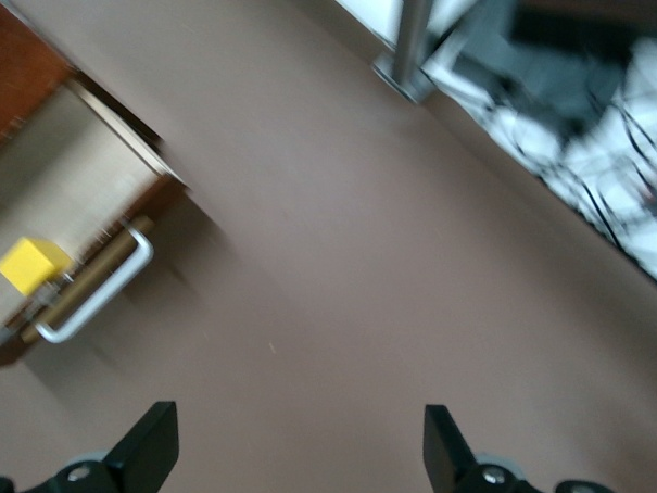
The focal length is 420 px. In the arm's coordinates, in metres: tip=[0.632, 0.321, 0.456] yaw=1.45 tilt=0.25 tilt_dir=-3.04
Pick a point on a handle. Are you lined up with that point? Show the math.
Handle: at (140, 257)
Where the gripper would land: (341, 343)
Gap right in the picture ≈ -0.230 m
Gap up in the picture ≈ 0.110 m
Picture right, in the arm's axes = (cos(yaw), sin(yaw)) = (cos(1.45), sin(1.45)) = (0.121, 0.993)
Picture up, in the arm's axes = (-sin(yaw), cos(yaw)) = (-0.993, 0.121)
Move = gap right × picture right + gap up × picture up = -0.230 × (0.121, 0.993) + 0.110 × (-0.993, 0.121) = (-0.137, -0.215) m
New position = tip + move = (0.632, 0.321) + (-0.137, -0.215) = (0.495, 0.106) m
Length of the move = √((-0.137)² + (-0.215)²) = 0.255 m
Lined up (within 0.02 m)? 0.255 ≥ 0.02, so no
